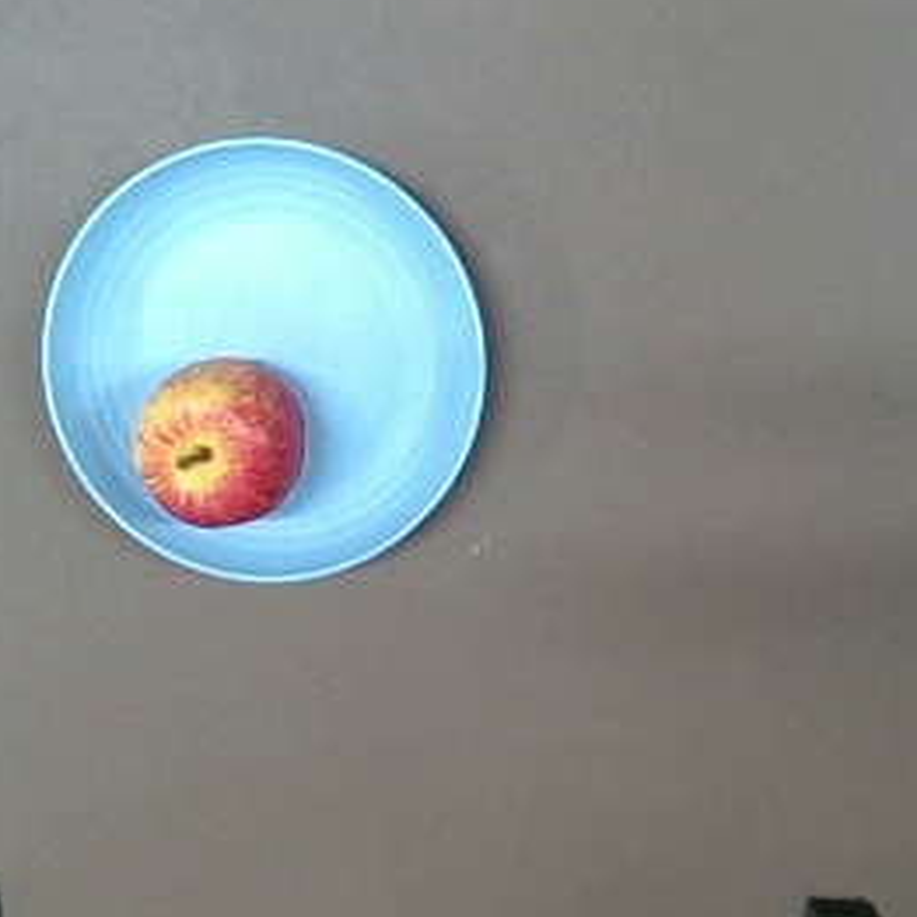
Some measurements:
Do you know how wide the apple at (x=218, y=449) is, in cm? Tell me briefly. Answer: 7.1 centimetres
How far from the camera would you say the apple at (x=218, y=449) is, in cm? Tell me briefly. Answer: About 57.3 centimetres from the camera.
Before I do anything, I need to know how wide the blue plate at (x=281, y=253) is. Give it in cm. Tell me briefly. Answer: About 19.9 centimetres.
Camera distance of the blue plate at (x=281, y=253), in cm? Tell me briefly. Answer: Approximately 61.7 centimetres.
